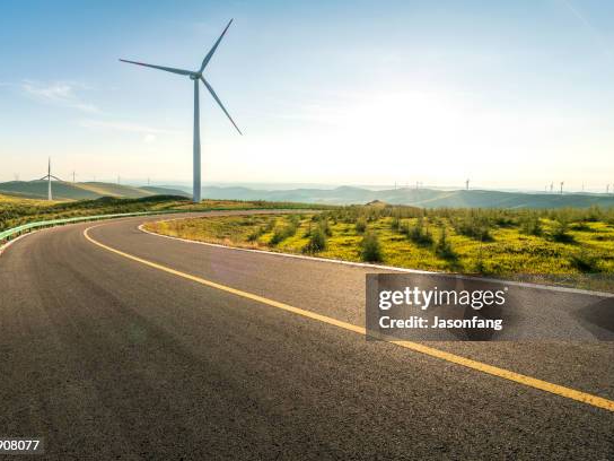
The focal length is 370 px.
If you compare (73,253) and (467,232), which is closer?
(73,253)

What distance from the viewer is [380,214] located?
3234cm

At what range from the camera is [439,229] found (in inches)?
807

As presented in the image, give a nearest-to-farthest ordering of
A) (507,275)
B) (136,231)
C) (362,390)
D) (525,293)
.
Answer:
(362,390) → (525,293) → (507,275) → (136,231)

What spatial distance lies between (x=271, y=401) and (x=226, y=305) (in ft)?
9.82

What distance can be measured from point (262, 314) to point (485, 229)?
15.3 m

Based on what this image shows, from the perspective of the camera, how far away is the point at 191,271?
8.72 m

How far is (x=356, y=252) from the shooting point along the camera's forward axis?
14948mm

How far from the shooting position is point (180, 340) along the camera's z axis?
436 centimetres

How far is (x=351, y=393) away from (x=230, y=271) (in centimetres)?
598

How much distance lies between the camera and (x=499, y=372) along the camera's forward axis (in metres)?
3.30

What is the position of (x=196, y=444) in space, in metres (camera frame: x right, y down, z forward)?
(-0.74, 1.43, 2.48)

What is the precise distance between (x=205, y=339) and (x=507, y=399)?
3.12 meters

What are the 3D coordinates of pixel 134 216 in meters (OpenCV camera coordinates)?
(-19.71, -1.59, 42.38)

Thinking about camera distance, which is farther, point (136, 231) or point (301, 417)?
point (136, 231)

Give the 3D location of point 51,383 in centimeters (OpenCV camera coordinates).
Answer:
(-237, 142, 342)

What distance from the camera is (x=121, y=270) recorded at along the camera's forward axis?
9075 mm

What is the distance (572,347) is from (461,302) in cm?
194

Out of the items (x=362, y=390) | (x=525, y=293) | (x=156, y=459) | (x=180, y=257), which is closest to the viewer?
(x=156, y=459)

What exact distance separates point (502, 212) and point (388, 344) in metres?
26.8

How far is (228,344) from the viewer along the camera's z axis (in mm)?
4194

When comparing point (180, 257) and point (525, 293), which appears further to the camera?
point (180, 257)

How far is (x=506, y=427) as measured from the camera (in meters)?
2.53
